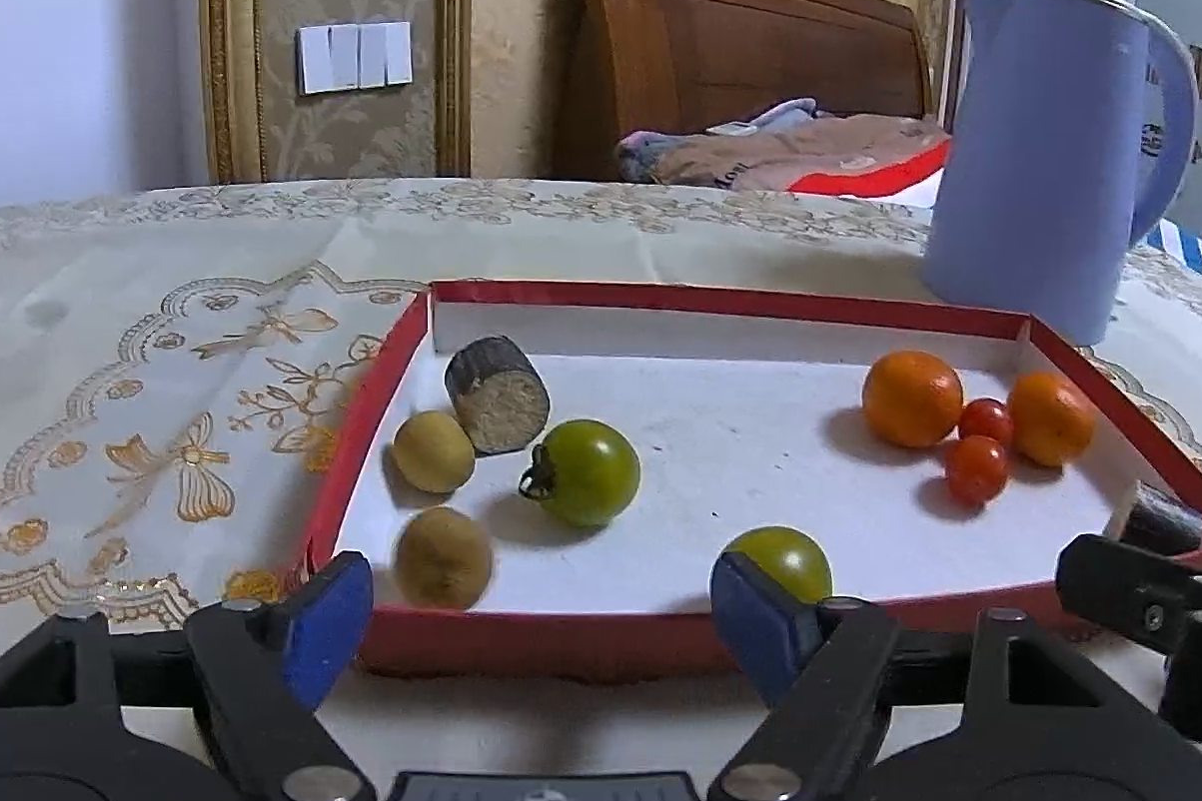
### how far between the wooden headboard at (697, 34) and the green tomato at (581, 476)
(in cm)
Around 135.8cm.

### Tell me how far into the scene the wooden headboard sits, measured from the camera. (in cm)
About 134.1cm from the camera.

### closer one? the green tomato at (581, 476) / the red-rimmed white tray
The green tomato, it seems.

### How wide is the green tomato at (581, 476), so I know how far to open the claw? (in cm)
Maybe 3.4cm.

